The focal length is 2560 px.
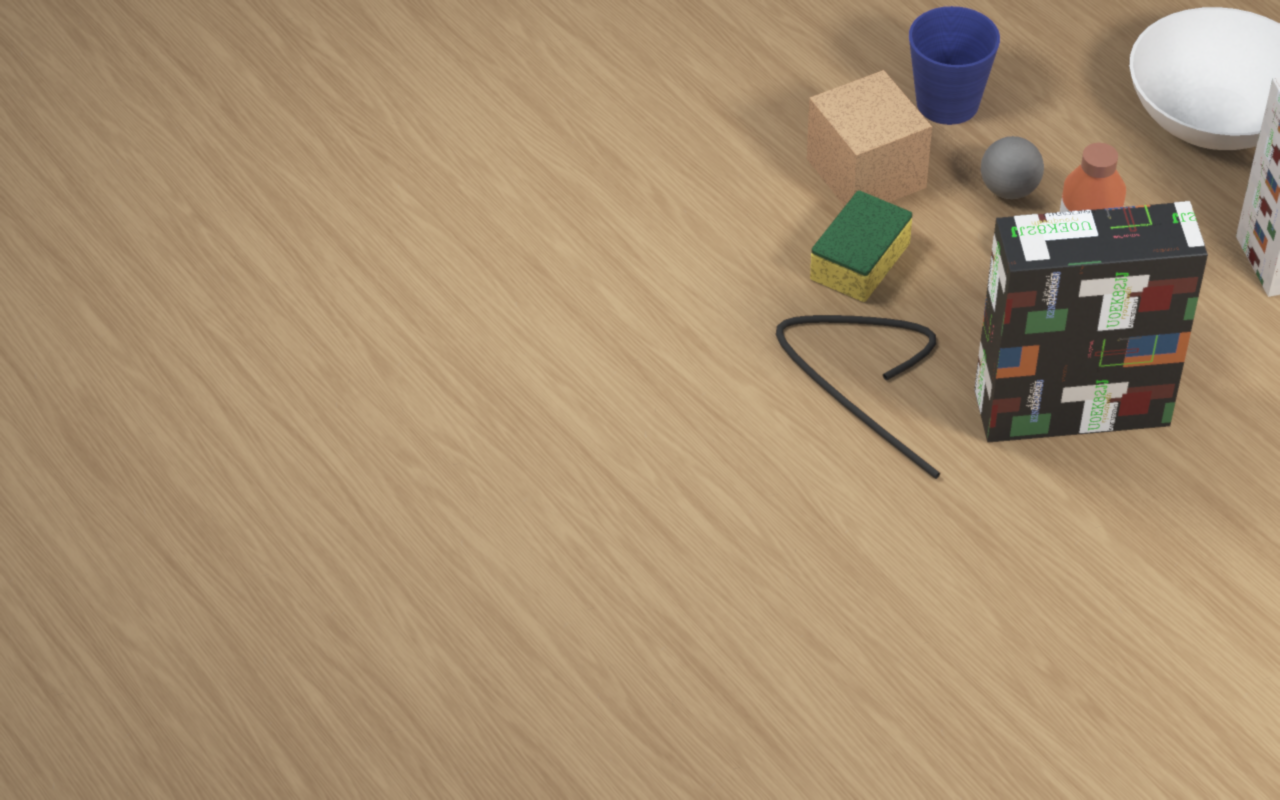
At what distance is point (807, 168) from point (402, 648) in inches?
24.93

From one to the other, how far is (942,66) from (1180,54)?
255mm

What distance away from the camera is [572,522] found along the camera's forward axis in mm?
2102

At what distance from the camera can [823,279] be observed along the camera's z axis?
7.420 ft

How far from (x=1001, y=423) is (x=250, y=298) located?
0.670m

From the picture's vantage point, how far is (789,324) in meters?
2.234

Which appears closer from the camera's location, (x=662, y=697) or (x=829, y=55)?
(x=662, y=697)

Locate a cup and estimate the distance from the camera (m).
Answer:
(951, 62), 2.418 m

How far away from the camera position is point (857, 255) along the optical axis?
7.339 feet

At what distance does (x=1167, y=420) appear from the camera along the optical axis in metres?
2.150

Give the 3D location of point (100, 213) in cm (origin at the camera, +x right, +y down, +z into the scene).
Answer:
(-49.3, -17.0, 234.3)

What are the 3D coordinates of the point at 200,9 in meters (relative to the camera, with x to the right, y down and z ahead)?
(-0.433, -0.384, 2.523)

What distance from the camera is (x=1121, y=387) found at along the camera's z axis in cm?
211.1

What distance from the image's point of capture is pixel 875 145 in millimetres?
2271

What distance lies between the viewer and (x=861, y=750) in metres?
1.955

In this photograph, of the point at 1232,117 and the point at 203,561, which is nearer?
the point at 203,561

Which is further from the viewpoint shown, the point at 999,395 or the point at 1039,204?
the point at 1039,204

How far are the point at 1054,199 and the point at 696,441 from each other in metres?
0.433
